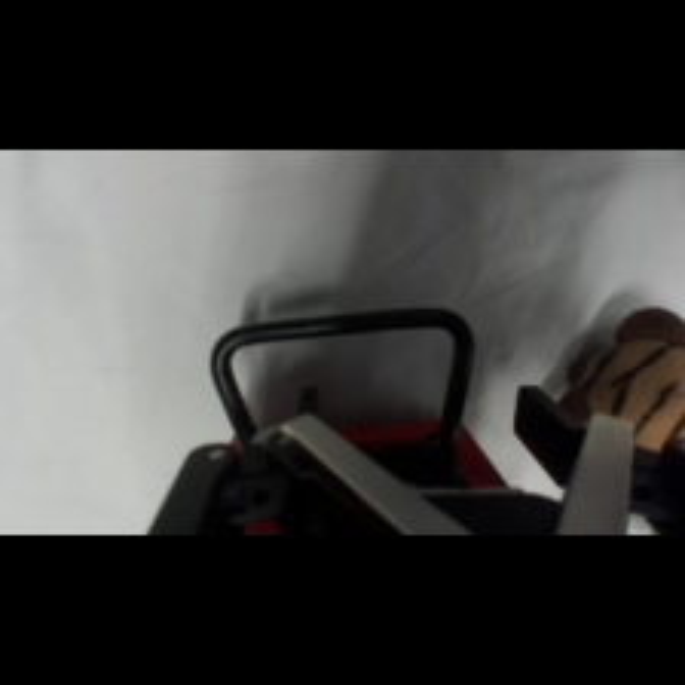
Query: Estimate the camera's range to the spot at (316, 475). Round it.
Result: The spot at (316, 475) sits about 9 cm away.
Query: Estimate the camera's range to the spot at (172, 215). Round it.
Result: The spot at (172, 215) sits about 17 cm away.
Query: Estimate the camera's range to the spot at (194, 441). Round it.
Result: The spot at (194, 441) sits about 20 cm away.
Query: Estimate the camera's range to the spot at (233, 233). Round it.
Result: The spot at (233, 233) sits about 17 cm away.
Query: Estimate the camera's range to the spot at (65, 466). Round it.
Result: The spot at (65, 466) sits about 20 cm away.
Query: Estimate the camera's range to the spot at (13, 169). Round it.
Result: The spot at (13, 169) sits about 16 cm away.
